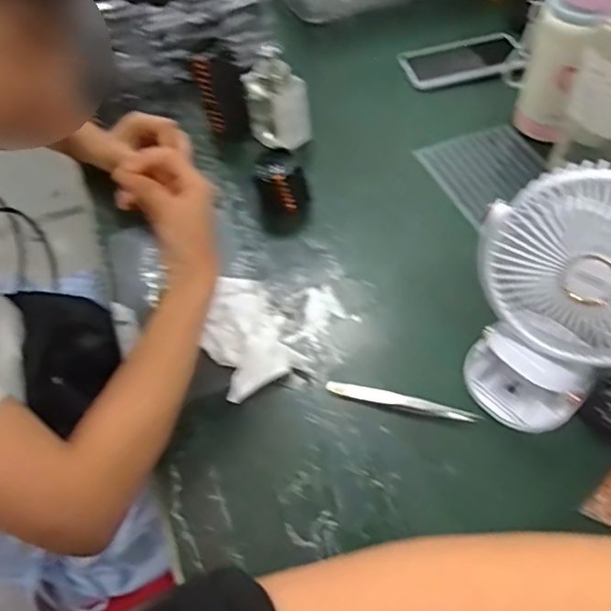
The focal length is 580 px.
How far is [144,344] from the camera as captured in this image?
1.635 feet

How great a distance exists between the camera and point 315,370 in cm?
52.5

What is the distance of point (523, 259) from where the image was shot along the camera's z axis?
40.8 centimetres

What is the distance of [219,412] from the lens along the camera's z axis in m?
0.513

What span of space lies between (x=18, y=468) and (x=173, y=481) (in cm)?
11.0

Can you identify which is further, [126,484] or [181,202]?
[181,202]

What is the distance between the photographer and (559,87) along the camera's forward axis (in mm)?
617

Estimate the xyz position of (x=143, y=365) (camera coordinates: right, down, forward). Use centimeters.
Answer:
(-12.9, 4.8, 48.8)

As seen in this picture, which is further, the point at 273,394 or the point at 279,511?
the point at 273,394

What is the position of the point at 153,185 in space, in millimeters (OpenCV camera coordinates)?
(-129, -103, 512)

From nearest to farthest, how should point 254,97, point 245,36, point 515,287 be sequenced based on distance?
point 515,287 < point 254,97 < point 245,36

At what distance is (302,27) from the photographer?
36.16 inches

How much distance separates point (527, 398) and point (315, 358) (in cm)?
19.0

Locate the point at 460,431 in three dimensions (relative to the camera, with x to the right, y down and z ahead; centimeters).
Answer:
(13.0, 10.5, 47.7)

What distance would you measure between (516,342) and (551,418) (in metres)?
0.072

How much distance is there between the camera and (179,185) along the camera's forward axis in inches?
21.06

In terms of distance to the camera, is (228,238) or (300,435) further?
(228,238)

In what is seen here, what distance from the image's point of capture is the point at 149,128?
619mm

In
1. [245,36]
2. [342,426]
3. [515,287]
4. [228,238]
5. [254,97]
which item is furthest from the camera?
[245,36]

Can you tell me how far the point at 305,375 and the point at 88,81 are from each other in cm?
32.6

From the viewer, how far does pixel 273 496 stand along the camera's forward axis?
1.505 ft

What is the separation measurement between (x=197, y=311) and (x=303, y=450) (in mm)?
149

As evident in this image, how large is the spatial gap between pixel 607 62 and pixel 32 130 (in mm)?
540
